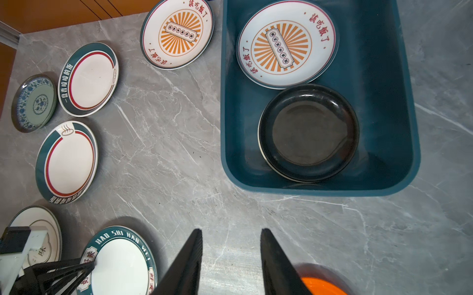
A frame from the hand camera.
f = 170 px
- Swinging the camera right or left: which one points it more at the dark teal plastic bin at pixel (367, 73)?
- right
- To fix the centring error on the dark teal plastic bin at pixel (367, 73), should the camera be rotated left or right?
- right
